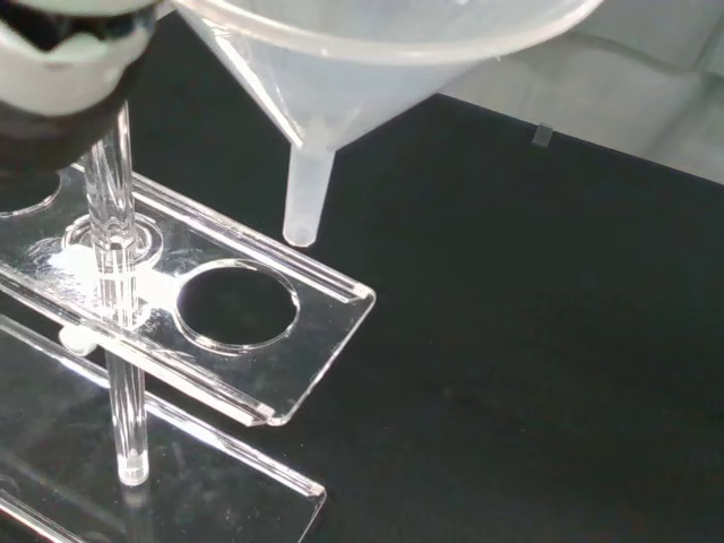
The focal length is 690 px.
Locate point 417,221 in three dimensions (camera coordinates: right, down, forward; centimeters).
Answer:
(4.7, -4.6, 61.3)

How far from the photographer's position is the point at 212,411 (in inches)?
16.96

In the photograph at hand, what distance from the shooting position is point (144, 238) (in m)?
0.26

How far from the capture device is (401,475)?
0.42 metres

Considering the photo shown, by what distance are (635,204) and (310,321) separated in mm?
539

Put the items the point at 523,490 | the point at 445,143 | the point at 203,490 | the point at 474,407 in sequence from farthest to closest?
the point at 445,143
the point at 474,407
the point at 523,490
the point at 203,490

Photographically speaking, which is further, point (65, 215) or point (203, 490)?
point (203, 490)

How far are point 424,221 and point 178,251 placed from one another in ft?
1.24

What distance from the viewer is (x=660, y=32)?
89.5 centimetres

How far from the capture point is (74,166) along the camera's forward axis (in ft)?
0.96

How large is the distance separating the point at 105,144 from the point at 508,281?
1.341 feet

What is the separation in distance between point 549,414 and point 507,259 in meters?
0.16

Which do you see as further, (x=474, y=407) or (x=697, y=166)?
(x=697, y=166)

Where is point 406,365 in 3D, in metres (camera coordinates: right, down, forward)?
(0.029, 0.066, 0.487)

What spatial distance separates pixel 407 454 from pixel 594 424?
140mm

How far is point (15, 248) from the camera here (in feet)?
0.85

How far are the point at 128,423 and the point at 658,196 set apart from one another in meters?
0.58

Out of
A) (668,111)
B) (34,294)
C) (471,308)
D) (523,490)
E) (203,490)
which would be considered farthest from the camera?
(668,111)

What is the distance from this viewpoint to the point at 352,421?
44.4 cm

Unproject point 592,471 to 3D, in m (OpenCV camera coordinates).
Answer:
(0.147, 0.129, 0.451)

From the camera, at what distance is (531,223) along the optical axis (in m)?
0.64

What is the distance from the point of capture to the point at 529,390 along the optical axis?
49.2cm

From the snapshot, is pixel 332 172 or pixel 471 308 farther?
pixel 332 172
